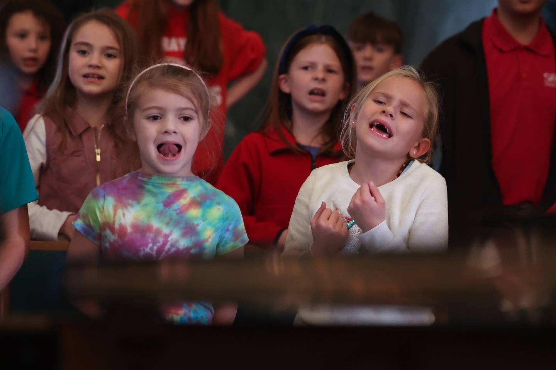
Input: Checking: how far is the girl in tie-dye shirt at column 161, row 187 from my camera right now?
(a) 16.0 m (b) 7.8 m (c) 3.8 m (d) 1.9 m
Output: d
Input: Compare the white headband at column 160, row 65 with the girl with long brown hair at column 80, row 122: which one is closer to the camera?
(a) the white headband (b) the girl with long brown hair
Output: a
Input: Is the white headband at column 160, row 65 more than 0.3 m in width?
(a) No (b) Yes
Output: a
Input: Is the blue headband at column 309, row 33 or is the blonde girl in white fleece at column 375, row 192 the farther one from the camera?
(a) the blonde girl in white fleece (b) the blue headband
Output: b
